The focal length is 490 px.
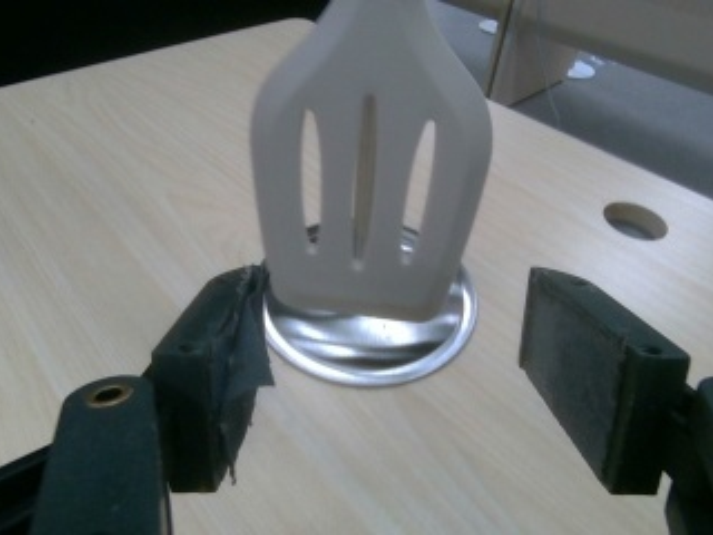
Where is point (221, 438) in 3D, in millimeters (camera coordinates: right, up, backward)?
(-20, -26, -72)

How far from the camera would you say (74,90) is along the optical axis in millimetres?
521

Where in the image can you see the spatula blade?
(370, 168)

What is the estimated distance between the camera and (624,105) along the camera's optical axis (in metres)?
2.029

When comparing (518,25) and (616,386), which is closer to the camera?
(616,386)

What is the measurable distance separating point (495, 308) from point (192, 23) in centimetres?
60.5

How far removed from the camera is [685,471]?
0.067 m

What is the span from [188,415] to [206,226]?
1.041 ft

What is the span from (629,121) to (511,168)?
1835mm

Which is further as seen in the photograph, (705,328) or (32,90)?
(32,90)

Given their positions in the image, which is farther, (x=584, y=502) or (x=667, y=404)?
(x=584, y=502)

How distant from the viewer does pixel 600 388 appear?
7.6cm

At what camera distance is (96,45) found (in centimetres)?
61.2

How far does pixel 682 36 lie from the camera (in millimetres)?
1350

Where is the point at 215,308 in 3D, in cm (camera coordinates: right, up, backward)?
(-2.4, -0.7, -8.2)

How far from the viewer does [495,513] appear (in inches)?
8.94

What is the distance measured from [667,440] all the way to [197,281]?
29.8cm

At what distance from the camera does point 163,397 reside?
0.225 feet
